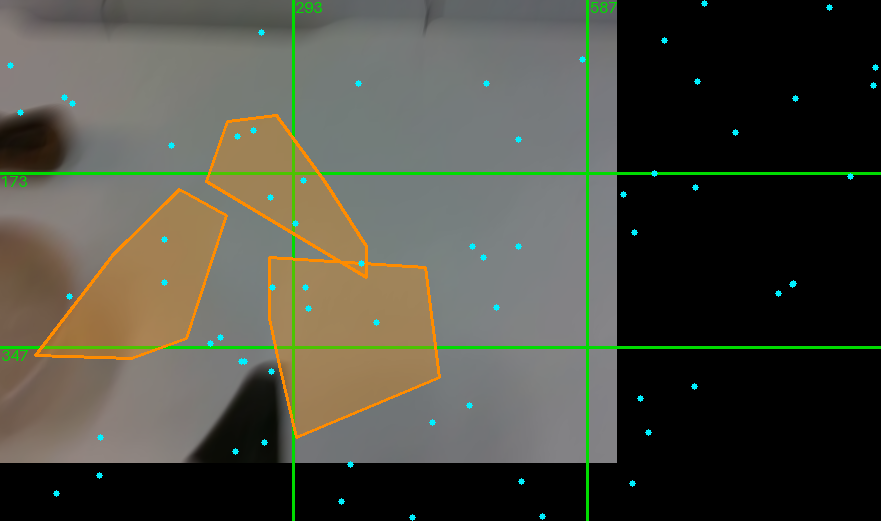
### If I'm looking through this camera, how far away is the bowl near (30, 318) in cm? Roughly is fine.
46

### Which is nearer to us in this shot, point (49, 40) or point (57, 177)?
point (57, 177)

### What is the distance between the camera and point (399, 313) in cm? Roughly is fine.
46

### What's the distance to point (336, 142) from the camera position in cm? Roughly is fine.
59

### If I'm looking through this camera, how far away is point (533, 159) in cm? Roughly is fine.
57

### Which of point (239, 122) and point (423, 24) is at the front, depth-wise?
point (239, 122)

